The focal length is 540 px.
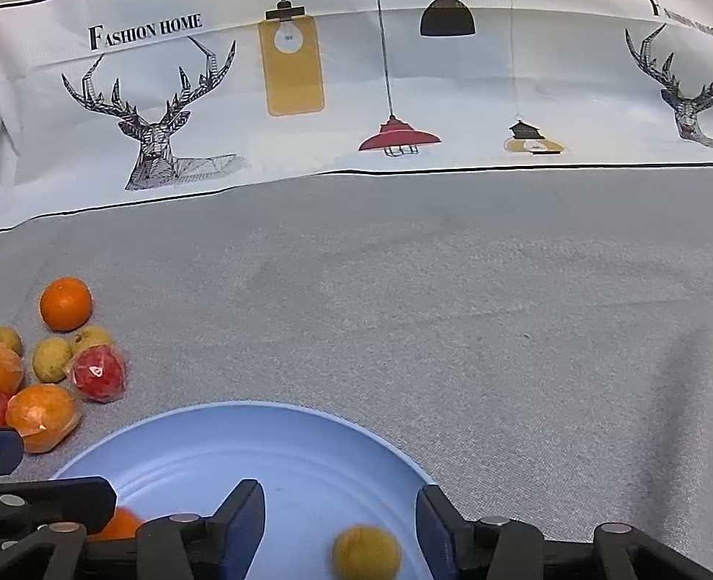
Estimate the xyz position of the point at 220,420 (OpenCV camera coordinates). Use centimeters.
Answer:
(-6.2, 5.9, 24.2)

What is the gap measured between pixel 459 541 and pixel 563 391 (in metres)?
0.200

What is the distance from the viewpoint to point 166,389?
29.3 centimetres

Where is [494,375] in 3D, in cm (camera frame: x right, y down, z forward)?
(7.5, 4.5, 28.6)

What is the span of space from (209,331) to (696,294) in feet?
1.084

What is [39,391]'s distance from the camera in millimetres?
254

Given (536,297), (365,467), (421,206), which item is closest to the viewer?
(365,467)

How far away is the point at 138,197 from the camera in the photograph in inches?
19.27

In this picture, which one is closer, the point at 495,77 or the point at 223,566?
the point at 223,566

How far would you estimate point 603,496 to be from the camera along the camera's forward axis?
21.8 cm

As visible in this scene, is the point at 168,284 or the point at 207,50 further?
the point at 207,50

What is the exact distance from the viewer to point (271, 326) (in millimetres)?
330

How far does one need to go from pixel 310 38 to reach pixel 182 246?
0.282m

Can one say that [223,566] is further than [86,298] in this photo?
No

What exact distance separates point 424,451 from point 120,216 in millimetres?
355

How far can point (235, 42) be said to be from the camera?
0.541 m

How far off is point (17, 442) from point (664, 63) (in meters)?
0.680

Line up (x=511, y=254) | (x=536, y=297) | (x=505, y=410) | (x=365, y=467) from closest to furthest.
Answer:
(x=365, y=467)
(x=505, y=410)
(x=536, y=297)
(x=511, y=254)

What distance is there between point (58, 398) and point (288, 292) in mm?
159

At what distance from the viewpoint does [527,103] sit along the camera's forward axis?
1.849 ft

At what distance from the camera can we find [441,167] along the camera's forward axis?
49.4 centimetres

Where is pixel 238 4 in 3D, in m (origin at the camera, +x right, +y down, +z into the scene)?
(-0.122, -0.310, 0.522)

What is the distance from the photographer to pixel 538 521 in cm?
21.3
